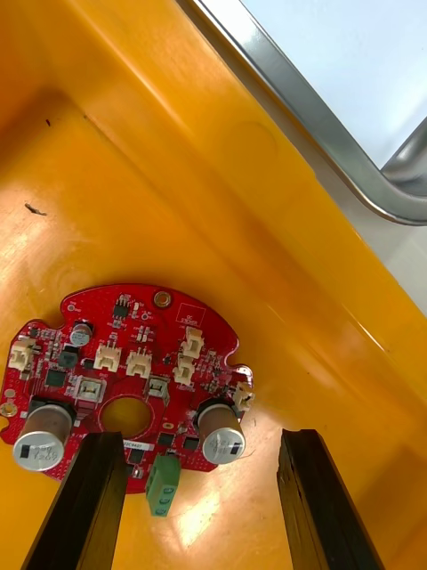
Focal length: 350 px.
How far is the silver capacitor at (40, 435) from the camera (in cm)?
11.4
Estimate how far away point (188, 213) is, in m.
0.129
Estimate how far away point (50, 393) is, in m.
0.125
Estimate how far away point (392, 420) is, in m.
0.158
